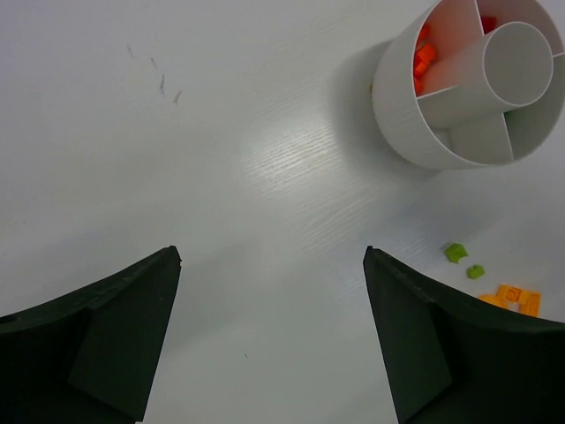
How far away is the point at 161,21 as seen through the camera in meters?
0.315

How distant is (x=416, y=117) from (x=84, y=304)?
26.2 cm

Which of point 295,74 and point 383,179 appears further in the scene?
point 383,179

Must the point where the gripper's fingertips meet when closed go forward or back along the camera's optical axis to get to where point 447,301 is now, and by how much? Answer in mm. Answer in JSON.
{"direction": "back", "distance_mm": 64}

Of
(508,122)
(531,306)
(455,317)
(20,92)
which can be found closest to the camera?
(455,317)

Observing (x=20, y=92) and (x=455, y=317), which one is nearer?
(x=455, y=317)

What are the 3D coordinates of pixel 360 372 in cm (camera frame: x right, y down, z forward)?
(8.1, 17.4, 37.4)

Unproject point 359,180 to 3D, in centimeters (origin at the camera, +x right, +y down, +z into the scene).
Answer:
(7.7, -3.3, 36.1)

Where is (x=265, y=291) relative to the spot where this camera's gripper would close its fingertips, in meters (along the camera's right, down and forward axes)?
(-0.014, 0.062, 0.199)

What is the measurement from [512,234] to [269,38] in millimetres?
349

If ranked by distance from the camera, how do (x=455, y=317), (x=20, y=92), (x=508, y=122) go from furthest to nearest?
(x=508, y=122), (x=20, y=92), (x=455, y=317)

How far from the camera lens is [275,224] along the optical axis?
0.346 m

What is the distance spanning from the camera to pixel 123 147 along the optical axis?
0.315 m

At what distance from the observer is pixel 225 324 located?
1.122 ft

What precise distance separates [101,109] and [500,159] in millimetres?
352

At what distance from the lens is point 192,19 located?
32.0cm

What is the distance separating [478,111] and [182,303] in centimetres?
31.2

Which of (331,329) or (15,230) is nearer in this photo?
(15,230)

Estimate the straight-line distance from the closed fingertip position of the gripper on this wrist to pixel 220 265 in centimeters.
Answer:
20.0

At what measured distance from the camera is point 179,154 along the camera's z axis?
325 mm

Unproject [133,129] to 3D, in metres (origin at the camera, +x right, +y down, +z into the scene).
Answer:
(-0.139, -0.076, 0.316)

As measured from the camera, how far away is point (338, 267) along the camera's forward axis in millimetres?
362

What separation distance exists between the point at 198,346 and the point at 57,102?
258 mm

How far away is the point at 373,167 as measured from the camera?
0.363 m

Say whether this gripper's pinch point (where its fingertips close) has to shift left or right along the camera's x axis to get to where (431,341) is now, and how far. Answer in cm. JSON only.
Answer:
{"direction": "right", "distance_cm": 4.2}

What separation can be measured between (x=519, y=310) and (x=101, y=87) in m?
0.511

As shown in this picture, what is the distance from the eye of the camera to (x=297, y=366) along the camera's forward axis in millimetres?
359
